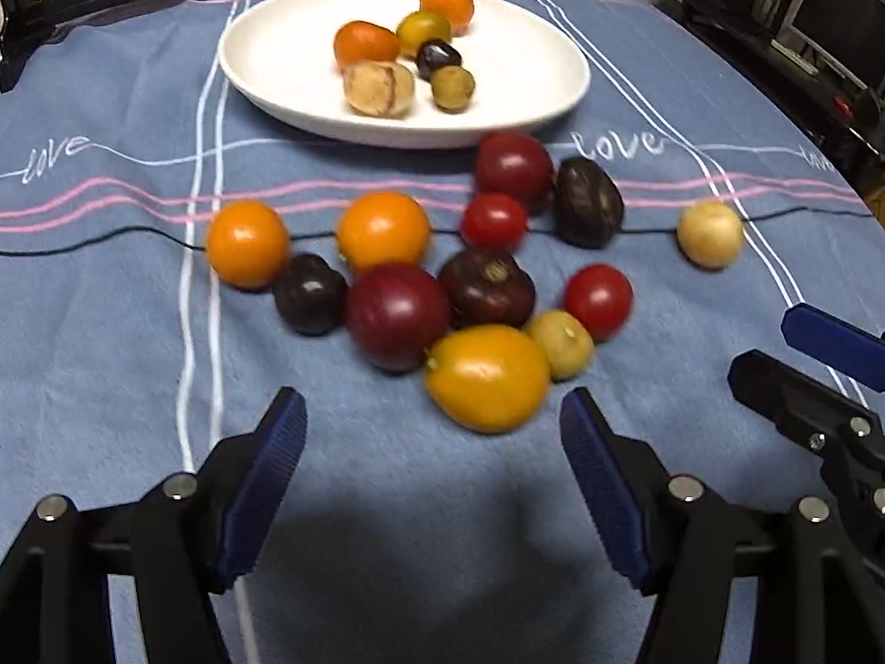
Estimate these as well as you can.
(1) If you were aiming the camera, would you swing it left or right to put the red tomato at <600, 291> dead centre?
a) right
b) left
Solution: a) right
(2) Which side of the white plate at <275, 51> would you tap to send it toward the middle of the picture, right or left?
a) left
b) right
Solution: a) left
